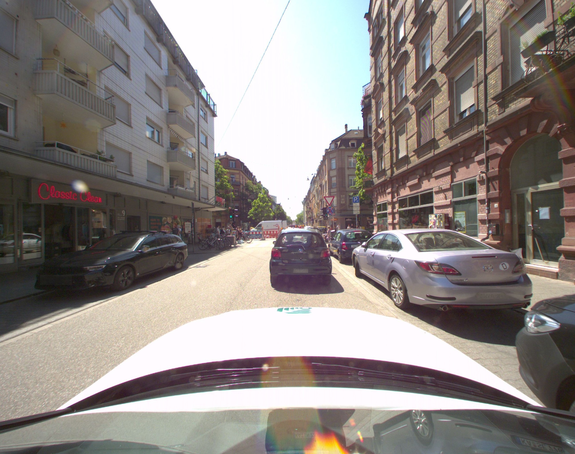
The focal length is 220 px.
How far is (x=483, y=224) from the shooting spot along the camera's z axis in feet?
23.9

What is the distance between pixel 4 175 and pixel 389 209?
709 inches

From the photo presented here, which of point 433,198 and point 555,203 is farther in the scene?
point 433,198

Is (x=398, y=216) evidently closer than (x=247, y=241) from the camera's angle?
Yes

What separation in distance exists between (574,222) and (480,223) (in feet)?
8.12

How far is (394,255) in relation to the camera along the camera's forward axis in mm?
4199

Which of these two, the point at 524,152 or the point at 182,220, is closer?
the point at 524,152

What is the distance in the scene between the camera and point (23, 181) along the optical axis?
769cm

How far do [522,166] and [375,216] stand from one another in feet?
33.7

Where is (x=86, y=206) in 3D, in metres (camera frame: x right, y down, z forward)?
(-9.73, -0.92, 10.23)

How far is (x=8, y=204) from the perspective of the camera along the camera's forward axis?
7328 mm

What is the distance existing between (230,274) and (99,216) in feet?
31.5

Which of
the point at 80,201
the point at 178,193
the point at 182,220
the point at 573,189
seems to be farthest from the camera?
the point at 182,220

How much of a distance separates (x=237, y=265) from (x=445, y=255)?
289 inches

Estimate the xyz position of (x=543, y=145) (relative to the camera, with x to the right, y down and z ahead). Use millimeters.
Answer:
(6425, -2017, 5485)

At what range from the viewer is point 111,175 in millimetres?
9790

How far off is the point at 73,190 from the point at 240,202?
43.5 metres

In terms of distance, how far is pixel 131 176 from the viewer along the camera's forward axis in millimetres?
12330

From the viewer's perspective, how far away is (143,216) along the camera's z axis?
13903 mm

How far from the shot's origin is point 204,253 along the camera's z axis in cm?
1348

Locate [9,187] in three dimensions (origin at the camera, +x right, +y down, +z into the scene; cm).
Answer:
(-967, -129, 737)

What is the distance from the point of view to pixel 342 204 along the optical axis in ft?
131

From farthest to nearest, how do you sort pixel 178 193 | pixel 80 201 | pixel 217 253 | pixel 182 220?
pixel 182 220 → pixel 178 193 → pixel 217 253 → pixel 80 201
